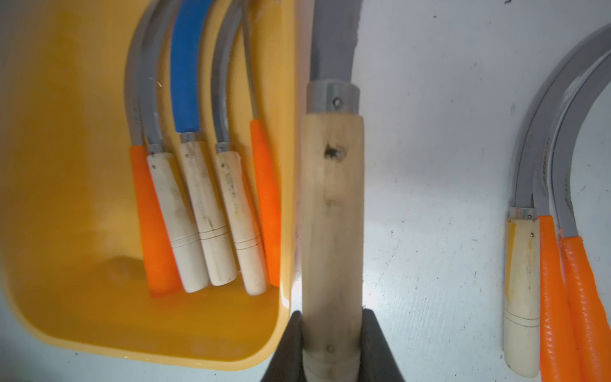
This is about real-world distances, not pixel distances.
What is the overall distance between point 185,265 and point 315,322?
0.16 meters

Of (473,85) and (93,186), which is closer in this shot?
(473,85)

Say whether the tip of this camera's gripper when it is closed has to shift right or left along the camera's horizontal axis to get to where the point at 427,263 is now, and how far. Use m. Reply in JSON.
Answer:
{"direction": "right", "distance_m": 0.099}

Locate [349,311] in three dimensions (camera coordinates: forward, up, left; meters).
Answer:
(0.072, -0.036, -0.013)

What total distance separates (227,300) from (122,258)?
12.8 centimetres

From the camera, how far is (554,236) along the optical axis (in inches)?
6.68

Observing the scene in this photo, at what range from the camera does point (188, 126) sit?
18.9 centimetres

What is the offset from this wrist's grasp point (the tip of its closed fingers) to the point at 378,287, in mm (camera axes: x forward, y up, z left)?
(103, -28, -58)

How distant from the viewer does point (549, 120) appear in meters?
0.16

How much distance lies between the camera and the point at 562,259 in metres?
0.17

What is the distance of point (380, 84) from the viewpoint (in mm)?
180

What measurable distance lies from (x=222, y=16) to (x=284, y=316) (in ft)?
0.74

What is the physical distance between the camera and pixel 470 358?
0.624ft

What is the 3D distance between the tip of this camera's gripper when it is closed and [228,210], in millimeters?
128

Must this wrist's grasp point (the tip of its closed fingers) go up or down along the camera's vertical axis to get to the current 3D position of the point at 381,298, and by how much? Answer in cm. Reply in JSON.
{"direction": "down", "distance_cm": 3.7}

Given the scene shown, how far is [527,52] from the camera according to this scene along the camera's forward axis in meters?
0.16

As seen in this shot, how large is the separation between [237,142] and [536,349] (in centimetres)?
29.1

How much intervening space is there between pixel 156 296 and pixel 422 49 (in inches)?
12.14

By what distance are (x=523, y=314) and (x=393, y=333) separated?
102 mm

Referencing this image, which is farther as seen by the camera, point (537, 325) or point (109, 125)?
point (109, 125)

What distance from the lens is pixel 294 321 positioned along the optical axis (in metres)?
0.08

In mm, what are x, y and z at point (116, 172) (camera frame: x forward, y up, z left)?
(214, 22, 195)

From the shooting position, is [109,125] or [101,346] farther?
[109,125]

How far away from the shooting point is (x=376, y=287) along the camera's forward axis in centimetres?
19.8

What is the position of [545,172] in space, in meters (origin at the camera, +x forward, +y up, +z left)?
(0.168, 0.018, -0.186)
